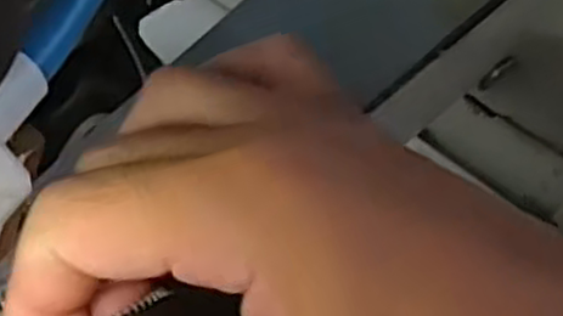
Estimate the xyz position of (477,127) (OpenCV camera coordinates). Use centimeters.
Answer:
(8.4, -1.3, 37.7)

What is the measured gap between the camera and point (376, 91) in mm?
254

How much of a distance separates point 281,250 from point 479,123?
0.23m

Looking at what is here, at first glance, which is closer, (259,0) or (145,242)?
(145,242)

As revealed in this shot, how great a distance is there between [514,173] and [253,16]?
0.16 meters

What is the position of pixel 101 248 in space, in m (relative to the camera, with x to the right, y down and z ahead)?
(-0.035, 0.017, 0.175)

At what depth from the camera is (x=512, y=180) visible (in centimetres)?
38.1

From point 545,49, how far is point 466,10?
5.1 centimetres

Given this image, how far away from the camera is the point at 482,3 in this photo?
273 millimetres

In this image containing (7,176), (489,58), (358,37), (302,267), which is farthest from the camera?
(489,58)

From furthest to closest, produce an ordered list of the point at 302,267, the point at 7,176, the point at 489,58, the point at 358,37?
1. the point at 489,58
2. the point at 358,37
3. the point at 302,267
4. the point at 7,176

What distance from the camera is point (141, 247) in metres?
0.17

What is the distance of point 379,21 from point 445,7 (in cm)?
2.1

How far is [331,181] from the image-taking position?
0.550ft

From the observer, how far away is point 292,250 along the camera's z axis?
16.2cm

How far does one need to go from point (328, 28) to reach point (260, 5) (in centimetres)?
2.2

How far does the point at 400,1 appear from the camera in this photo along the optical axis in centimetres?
27.1

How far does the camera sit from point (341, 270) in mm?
160

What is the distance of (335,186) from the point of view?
0.17 metres

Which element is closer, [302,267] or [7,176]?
[7,176]

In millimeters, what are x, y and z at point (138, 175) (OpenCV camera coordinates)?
(-28, 3, 174)
